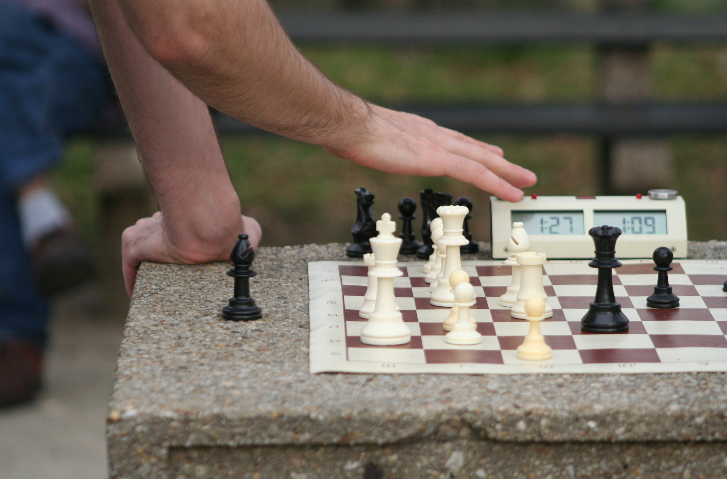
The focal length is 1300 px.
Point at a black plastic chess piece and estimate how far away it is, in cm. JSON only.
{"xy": [604, 290], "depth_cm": 93.7}
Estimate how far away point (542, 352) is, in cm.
87.7
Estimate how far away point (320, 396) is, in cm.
82.7
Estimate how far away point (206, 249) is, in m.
1.117
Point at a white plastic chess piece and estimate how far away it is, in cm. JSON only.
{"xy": [385, 301], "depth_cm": 91.5}
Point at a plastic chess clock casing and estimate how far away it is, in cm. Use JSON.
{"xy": [590, 212], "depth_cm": 113.9}
